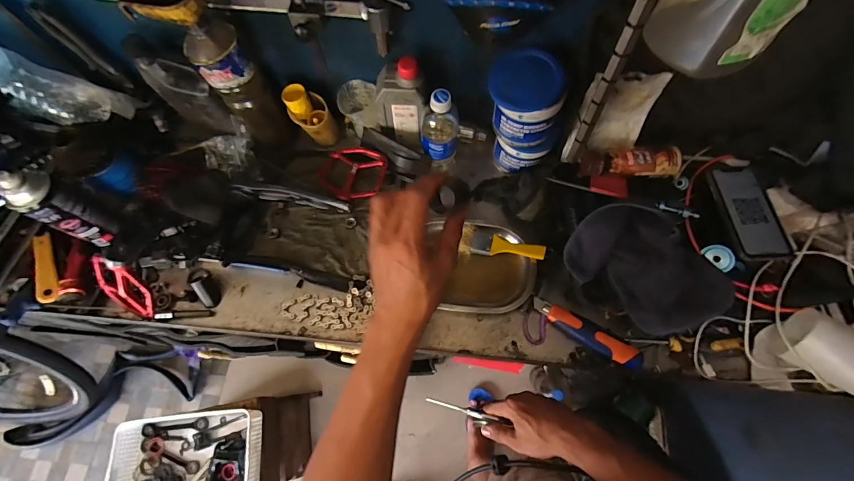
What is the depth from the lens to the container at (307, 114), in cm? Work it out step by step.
Edge pixels: (284, 87), (339, 138)
Real size parallel to the image plane ≈ 13.2 cm
Size in pixels = √((339 − 284)² + (138 − 87)²) = 75 px
Focal length ≈ 370 px
Distance = focal length × real size ÷ size in pixels = 370 × 13.2 ÷ 75 = 65.1 cm
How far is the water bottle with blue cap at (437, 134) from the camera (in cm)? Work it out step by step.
Edge pixels: (445, 89), (434, 169)
Real size parallel to the image plane ≈ 13.7 cm
Size in pixels = √((445 − 434)² + (169 − 89)²) = 81 px
Distance = focal length × real size ÷ size in pixels = 370 × 13.7 ÷ 81 = 62.6 cm
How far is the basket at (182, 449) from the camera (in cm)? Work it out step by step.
Edge pixels: (111, 444), (262, 444)
Real size parallel to the image plane ≈ 36.3 cm
Size in pixels = 262 − 111 = 151 px
Distance = focal length × real size ÷ size in pixels = 370 × 36.3 ÷ 151 = 88.9 cm
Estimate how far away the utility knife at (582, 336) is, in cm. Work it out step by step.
Edge pixels: (534, 304), (642, 364)
Real size parallel to the image plane ≈ 18.7 cm
Size in pixels = √((642 − 534)² + (364 − 304)²) = 124 px
Distance = focal length × real size ÷ size in pixels = 370 × 18.7 ÷ 124 = 55.8 cm
